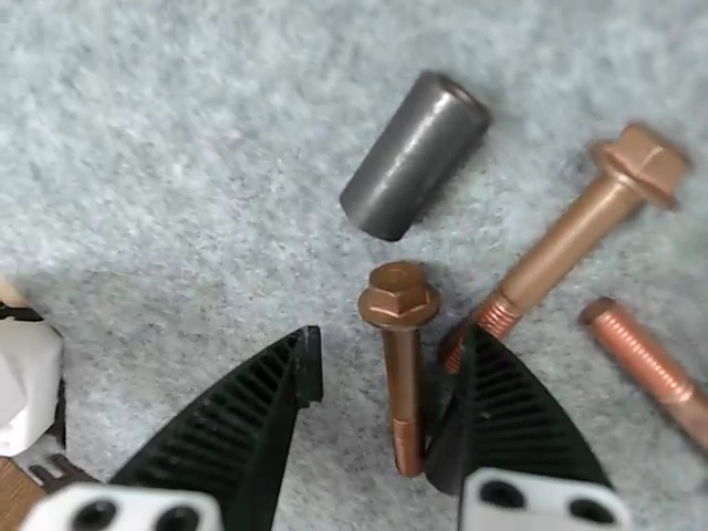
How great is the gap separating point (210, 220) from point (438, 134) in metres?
0.066

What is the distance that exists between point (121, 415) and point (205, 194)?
0.094 metres

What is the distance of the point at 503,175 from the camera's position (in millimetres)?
114

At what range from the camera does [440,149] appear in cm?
10.2

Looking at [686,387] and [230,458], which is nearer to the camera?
[230,458]

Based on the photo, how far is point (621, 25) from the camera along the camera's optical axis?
9.5cm

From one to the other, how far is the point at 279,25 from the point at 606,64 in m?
0.066

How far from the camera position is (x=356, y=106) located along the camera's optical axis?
0.111 meters

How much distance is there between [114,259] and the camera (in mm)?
145

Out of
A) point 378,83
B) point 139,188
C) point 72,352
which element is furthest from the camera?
point 72,352

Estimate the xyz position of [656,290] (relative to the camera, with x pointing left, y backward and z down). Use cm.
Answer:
(-7.6, -12.2, 0.8)

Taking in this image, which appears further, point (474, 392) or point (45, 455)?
point (45, 455)

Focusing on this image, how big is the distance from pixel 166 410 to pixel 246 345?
0.044 metres

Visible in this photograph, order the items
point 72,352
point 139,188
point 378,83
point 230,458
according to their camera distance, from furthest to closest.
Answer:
1. point 72,352
2. point 139,188
3. point 378,83
4. point 230,458

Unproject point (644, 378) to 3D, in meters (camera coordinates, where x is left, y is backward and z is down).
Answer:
(-0.075, -0.124, 0.029)

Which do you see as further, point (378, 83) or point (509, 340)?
point (509, 340)

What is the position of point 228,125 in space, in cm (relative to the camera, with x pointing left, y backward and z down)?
(2.7, -12.0, -3.2)

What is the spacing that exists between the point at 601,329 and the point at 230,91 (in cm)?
10.4

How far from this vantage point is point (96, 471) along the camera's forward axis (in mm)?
192

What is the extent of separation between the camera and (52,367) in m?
0.162

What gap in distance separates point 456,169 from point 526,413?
54 millimetres

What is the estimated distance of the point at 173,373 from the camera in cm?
16.3

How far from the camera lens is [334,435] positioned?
16.6cm
